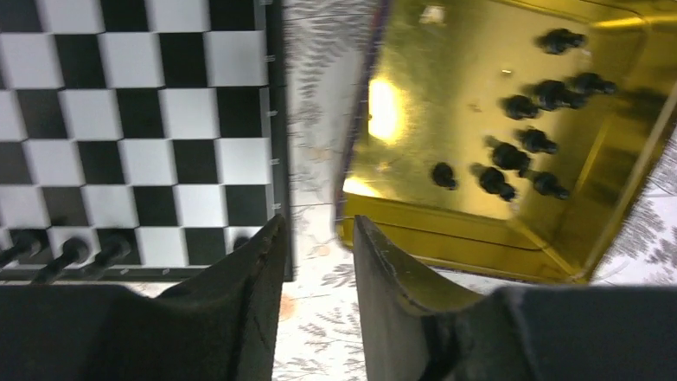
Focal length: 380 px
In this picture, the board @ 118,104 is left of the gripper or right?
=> Left.
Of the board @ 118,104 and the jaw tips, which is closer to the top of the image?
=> The board @ 118,104.
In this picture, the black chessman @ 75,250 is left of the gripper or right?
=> Left.
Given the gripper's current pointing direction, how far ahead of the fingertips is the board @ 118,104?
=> 10.3 centimeters.
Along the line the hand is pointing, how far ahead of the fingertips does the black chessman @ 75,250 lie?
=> 4.5 centimeters.
